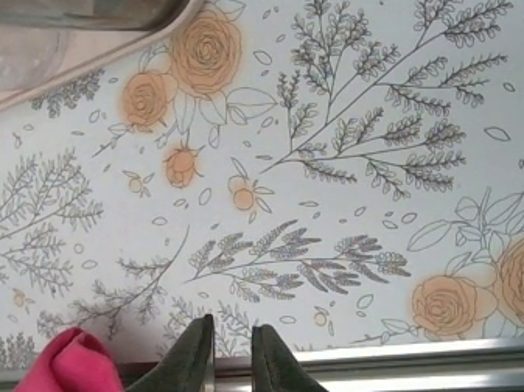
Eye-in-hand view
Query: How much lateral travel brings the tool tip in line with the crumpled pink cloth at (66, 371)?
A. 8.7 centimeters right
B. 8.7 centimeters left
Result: B
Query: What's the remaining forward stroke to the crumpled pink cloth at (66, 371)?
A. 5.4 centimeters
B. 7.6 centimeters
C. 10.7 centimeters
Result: B
